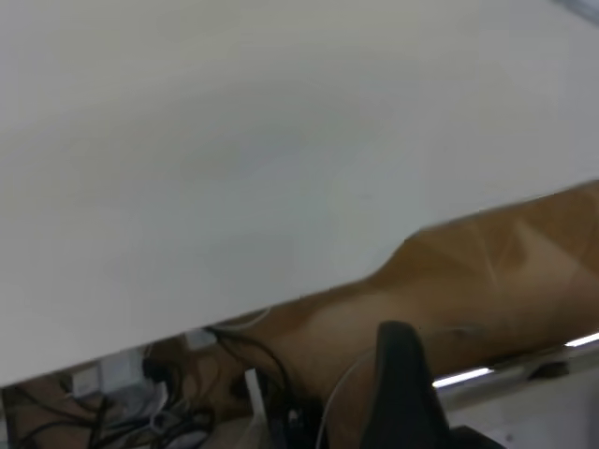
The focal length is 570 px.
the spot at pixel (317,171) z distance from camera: 0.45 m
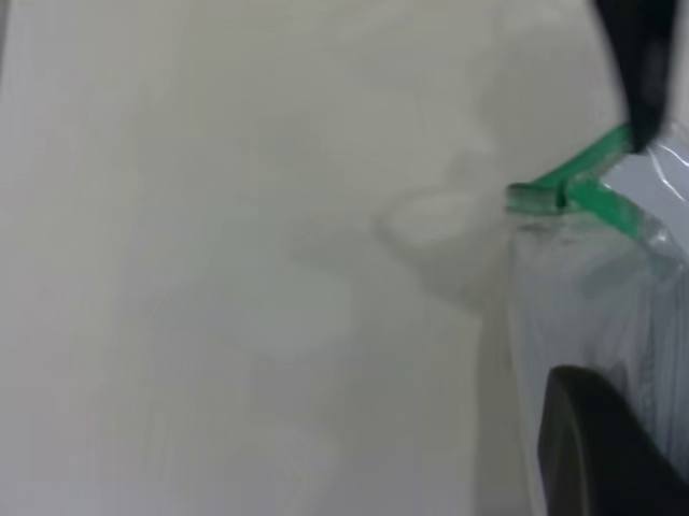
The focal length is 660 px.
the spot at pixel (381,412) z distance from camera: 0.31 m
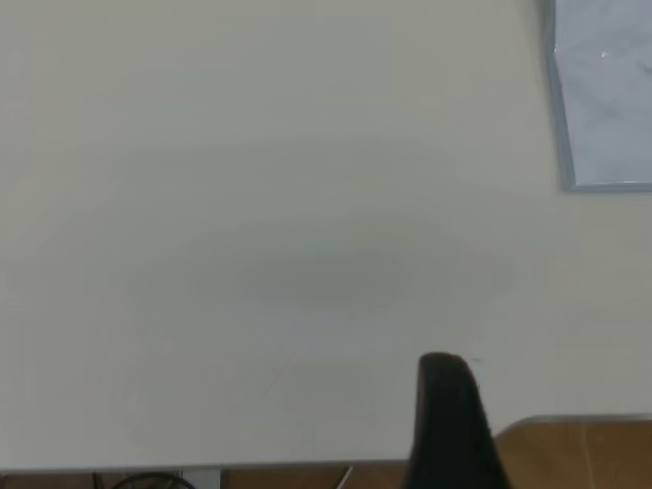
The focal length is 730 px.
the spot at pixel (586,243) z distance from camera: 0.51 m
